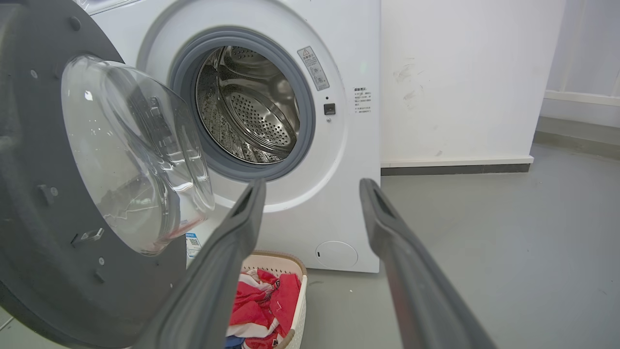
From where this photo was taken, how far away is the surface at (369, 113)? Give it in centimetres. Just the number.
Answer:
44.7
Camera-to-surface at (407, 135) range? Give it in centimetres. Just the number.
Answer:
104.1
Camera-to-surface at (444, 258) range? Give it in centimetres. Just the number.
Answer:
68.7
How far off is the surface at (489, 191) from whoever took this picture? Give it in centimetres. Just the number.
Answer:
93.0
